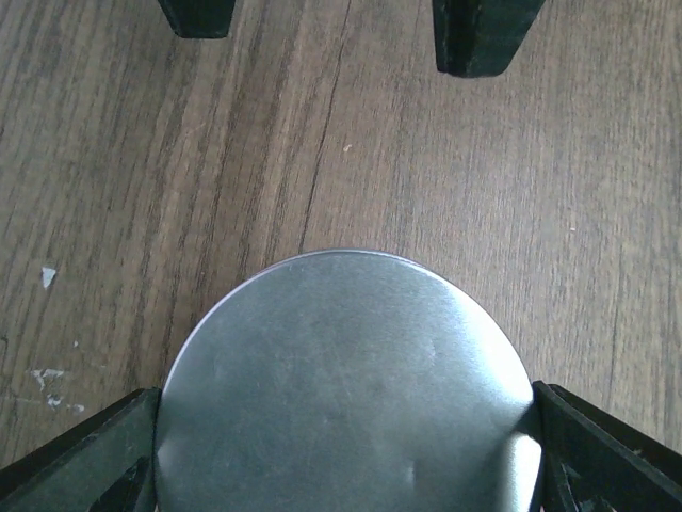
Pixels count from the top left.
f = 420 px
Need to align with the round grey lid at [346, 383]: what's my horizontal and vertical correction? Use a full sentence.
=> Depth aside, aligning with the round grey lid at [346, 383] needs a move of 0.0 cm left and 1.2 cm up.
